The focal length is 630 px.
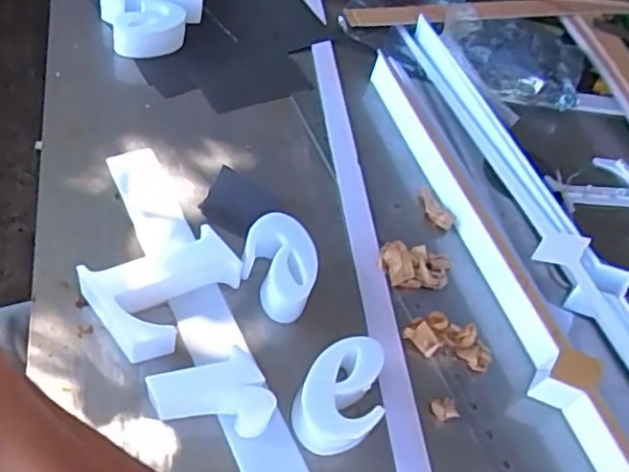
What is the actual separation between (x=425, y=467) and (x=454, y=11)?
625 mm

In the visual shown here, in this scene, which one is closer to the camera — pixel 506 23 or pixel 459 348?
pixel 459 348

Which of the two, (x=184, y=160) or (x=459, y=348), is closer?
(x=459, y=348)

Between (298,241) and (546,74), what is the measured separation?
451mm

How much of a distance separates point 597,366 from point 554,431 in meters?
0.068

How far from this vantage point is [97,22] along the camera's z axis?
2.647 ft

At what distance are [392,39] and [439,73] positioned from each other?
87 mm

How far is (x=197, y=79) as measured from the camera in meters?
0.770

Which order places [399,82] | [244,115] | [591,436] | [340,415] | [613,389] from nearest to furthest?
1. [340,415]
2. [591,436]
3. [613,389]
4. [244,115]
5. [399,82]

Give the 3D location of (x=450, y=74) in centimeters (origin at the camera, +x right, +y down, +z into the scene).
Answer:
(17.8, -21.6, 84.9)

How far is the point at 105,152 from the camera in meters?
0.673

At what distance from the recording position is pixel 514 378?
0.622 metres

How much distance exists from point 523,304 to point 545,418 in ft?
0.451

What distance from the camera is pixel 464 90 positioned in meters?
0.827

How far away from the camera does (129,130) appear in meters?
0.691

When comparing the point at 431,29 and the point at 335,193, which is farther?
the point at 431,29

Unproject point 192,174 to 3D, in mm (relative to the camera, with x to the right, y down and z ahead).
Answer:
(-134, -68, 675)

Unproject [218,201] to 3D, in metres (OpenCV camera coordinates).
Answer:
(-0.101, -0.036, 0.649)

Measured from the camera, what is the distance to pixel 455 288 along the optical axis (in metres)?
0.661

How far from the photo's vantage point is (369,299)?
62.8cm

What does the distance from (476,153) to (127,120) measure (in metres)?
0.410

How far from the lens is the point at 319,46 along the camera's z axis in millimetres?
846

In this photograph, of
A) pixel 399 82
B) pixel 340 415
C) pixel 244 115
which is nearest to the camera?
pixel 340 415
